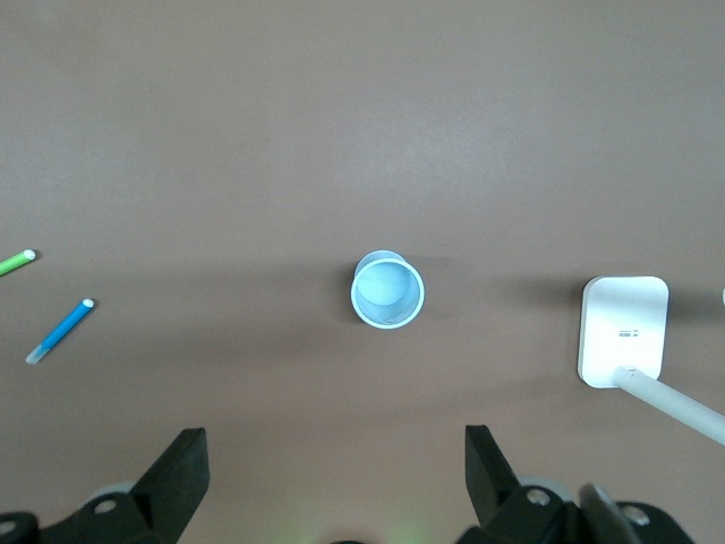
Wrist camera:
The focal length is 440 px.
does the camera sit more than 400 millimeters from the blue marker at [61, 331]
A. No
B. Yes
B

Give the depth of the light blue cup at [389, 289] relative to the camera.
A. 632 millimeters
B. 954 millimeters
A

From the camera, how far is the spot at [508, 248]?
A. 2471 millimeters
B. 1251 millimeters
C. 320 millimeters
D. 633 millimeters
D

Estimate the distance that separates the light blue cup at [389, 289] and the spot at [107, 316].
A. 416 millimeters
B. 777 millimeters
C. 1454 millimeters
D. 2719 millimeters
A

